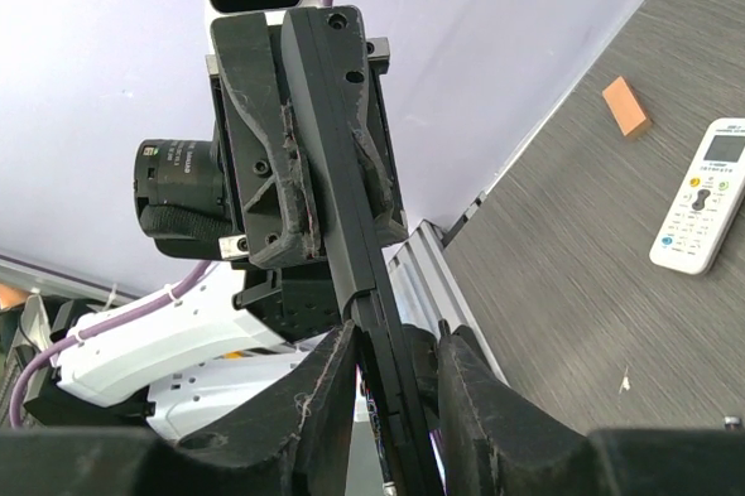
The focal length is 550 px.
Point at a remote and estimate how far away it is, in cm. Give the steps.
Pixel: (730, 152)
Edges: (683, 179), (738, 205)
Size in pixels = √((738 − 683)² + (205 − 179)²) = 61 px
Physical size ≈ 4.9 cm
Distance = focal length × physical size ÷ size in pixels = 550 × 4.9 ÷ 61 = 44.2 cm
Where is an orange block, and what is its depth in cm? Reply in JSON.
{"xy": [619, 95], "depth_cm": 55.4}
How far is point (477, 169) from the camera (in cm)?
76.3
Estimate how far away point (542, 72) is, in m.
0.691
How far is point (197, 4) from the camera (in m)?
0.552
